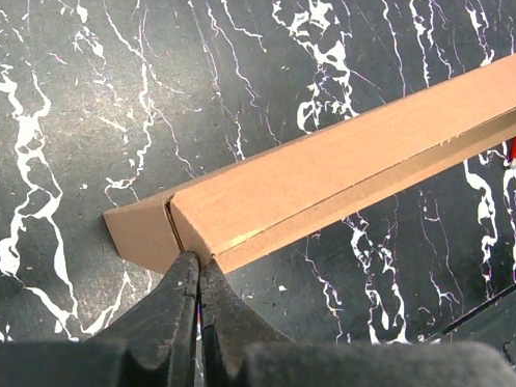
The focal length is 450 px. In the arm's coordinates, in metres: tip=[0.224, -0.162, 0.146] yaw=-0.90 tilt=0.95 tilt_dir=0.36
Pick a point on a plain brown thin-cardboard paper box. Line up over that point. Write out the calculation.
Plain brown thin-cardboard paper box: at (241, 211)
Going straight down, the gripper lands at: (143, 247)
Error right in the image: about 0.012 m
Error up in the image: about 0.017 m
Image right, in the arm's axes = (cos(yaw), sin(yaw)) = (cos(-0.90), sin(-0.90)) = (0.622, -0.783)
Image up, in the arm's axes = (-sin(yaw), cos(yaw)) = (0.783, 0.622)
Move = error right * image right + error up * image up = 0.012 * (0.622, -0.783) + 0.017 * (0.783, 0.622) = (0.021, 0.001) m
New position = tip + move = (0.224, -0.162) + (0.021, 0.001) = (0.245, -0.161) m
Length of the move = sqrt(0.021^2 + 0.001^2) = 0.021 m
Already lined up (within 0.02 m)? 0.021 >= 0.02, so no
